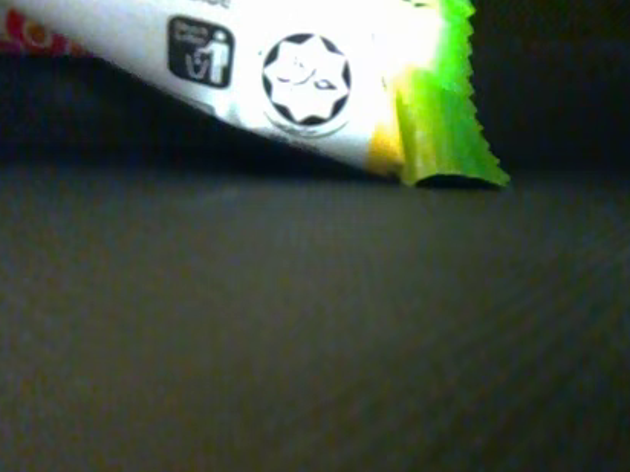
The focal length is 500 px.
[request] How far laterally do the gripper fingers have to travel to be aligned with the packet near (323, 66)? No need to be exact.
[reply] left: 5 mm
